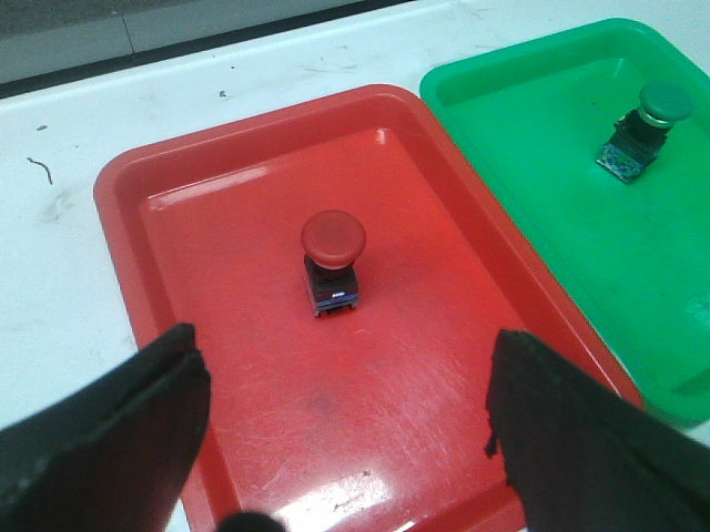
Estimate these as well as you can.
Question: How far away does the spot at pixel (443, 313) sit from the point where this was shot? [meters] No need to be exact. Just the number.
Answer: 0.38

Question: Depth reading at the spot at pixel (476, 112)? [meters] No need to be exact. Just the number.
Answer: 0.49

Question: Quick one: depth of the spot at pixel (622, 316)? [meters] No need to be exact. Just the number.
Answer: 0.38

Question: Estimate the real-world distance between the spot at pixel (297, 328) and the spot at pixel (30, 257). [meters] No need to be exact. Just the number.
Answer: 0.20

Question: How far back from the lens is the spot at pixel (690, 463)? [meters] No need to be exact. Just the number.
Answer: 0.07

Question: Order the spot at pixel (140, 334) and the spot at pixel (30, 257) by distance to the camera: which is closest?
Answer: spot at pixel (140, 334)

Question: Depth estimate for the spot at pixel (297, 328), please. [meters] No need to be exact. Just the number.
Answer: 0.36

Question: What's the straight distance from the spot at pixel (443, 313) over to the spot at pixel (690, 463)? [meters] No need to be exact. Just the number.
Answer: 0.31

